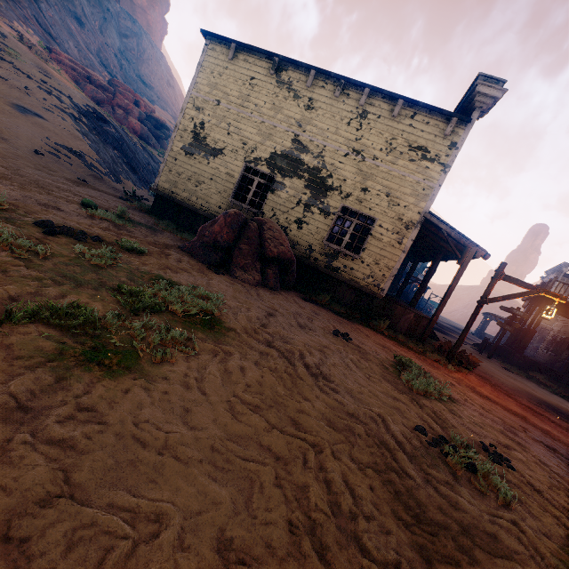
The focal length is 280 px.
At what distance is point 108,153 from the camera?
19.6 m

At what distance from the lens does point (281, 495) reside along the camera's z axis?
178 cm

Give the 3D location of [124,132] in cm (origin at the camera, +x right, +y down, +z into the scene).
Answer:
(-1472, -1406, 2623)

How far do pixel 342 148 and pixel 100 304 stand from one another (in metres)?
9.45

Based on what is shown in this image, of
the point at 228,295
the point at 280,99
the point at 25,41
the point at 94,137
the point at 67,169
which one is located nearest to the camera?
the point at 228,295

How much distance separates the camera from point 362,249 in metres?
9.99

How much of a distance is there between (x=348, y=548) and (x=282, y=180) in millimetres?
10383

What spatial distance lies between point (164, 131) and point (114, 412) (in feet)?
147

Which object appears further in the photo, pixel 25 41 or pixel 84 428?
pixel 25 41

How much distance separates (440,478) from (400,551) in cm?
123

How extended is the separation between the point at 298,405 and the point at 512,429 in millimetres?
5011

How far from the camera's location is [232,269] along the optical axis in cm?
739

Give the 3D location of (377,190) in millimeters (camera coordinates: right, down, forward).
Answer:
(3202, -3232, 9805)

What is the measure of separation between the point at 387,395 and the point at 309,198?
25.5ft

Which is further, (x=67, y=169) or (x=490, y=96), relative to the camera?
(x=67, y=169)

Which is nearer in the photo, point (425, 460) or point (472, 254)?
point (425, 460)

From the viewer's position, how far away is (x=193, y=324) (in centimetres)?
356

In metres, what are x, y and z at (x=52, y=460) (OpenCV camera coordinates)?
(-1.16, 0.88, 1.42)

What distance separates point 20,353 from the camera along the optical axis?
6.40 feet

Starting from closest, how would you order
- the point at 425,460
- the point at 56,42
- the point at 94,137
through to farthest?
1. the point at 425,460
2. the point at 94,137
3. the point at 56,42

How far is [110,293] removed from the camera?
3422 millimetres

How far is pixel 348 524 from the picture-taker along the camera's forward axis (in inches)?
71.7

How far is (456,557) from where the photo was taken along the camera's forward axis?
1899mm
